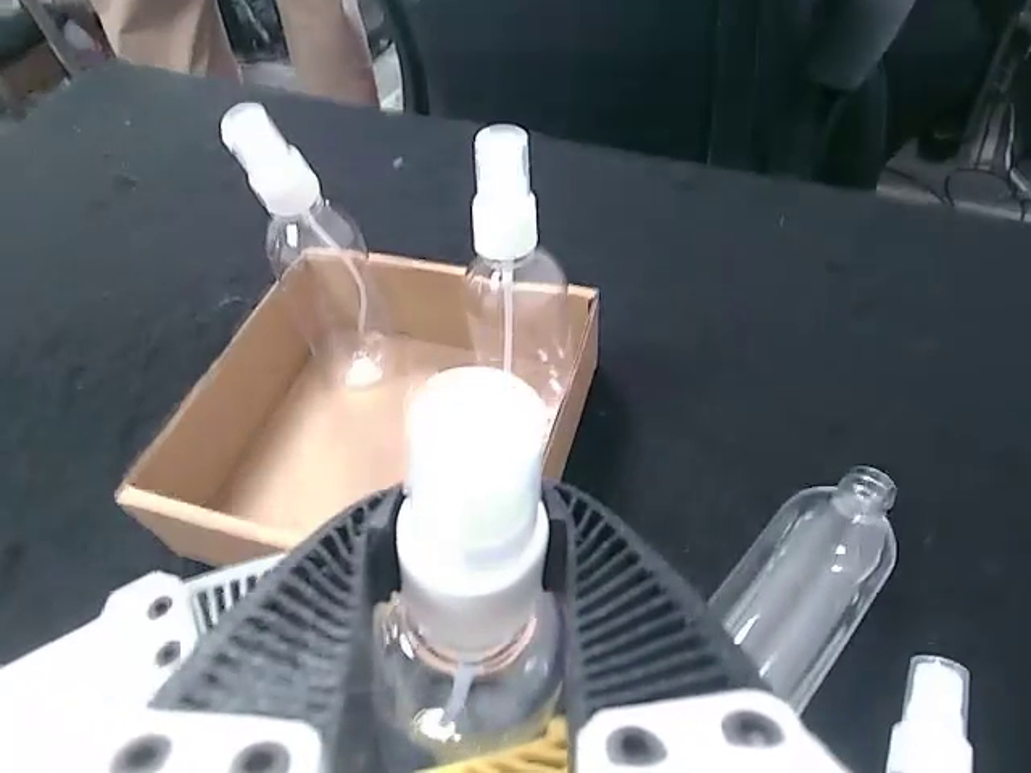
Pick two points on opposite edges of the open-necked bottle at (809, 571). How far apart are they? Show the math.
Real span ≈ 4.6 cm
Endpoints: (758, 537), (868, 611)
Apparent span = sqrt((868 - 758)^2 + (611 - 537)^2) = 133 px
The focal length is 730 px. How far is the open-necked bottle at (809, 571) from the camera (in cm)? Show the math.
Distance from the camera = focal length * real span / apparent span = 730 * 4.6 / 133 = 25.2 cm
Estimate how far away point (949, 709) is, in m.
0.222
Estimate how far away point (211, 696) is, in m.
0.082
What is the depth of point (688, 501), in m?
0.292
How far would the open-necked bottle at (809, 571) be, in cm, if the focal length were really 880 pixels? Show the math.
Distance from the camera = focal length * real span / apparent span = 880 * 4.6 / 133 = 30.4 cm
